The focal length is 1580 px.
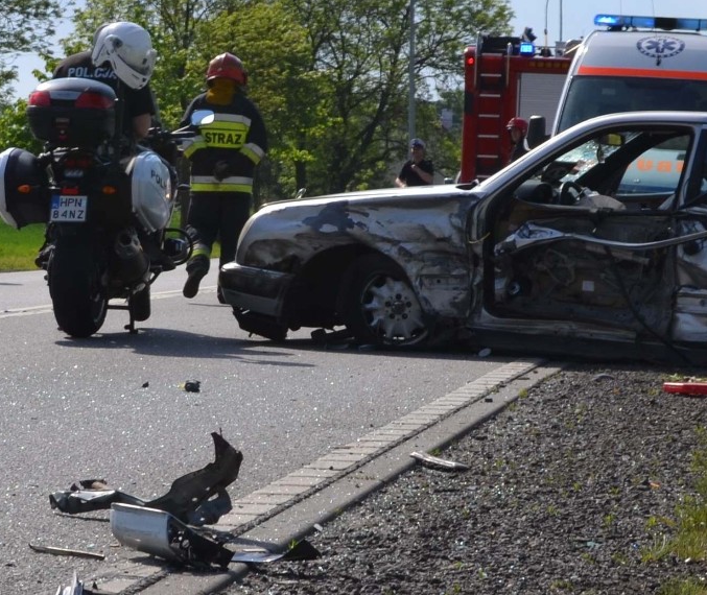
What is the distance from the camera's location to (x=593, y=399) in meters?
7.92

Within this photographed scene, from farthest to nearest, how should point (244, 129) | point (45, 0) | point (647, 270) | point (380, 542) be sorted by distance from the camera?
point (45, 0)
point (244, 129)
point (647, 270)
point (380, 542)

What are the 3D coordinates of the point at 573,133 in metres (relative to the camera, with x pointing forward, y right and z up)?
(9.52, 1.33, 0.99)

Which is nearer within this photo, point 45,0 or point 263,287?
point 263,287

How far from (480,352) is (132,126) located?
2.80 meters

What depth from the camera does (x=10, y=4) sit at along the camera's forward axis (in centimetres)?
3488

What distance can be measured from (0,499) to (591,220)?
484cm

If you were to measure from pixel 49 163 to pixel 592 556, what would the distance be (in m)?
6.61

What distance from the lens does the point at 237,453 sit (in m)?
4.99

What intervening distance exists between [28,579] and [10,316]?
800 cm

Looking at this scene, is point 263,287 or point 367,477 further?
point 263,287

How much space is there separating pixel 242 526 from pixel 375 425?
2.27 meters

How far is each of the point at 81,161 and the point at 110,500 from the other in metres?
5.34

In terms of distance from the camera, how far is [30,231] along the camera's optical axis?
226 feet

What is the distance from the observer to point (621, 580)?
167 inches

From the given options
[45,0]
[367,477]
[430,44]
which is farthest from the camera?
[430,44]

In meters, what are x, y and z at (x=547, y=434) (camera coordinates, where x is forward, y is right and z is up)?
(6.80, 0.84, -0.59)

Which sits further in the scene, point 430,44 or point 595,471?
point 430,44

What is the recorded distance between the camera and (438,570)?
14.5 feet

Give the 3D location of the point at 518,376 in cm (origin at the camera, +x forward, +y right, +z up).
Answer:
(881, 92, -44)

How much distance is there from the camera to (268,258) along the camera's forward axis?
34.2ft

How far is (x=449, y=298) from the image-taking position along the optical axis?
981 centimetres

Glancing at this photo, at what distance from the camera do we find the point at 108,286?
10.4m
